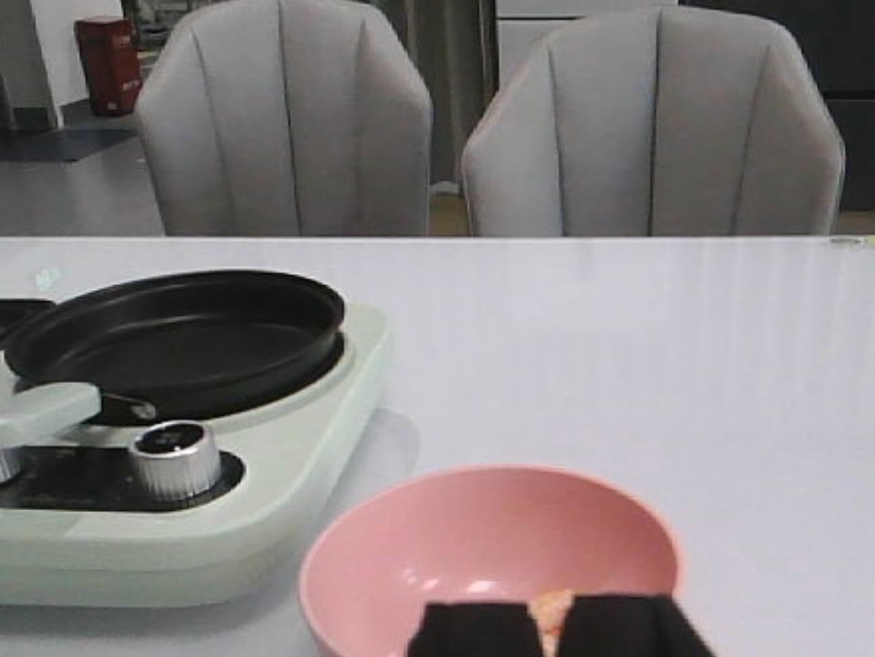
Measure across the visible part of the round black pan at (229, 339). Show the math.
Real size ≈ 15.3 cm
Edge pixels: (9, 365), (336, 331)
Size in the image = √((336 − 9)² + (365 − 331)²) = 329 px
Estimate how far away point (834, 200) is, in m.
1.174
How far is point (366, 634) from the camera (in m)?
0.351
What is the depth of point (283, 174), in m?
1.767
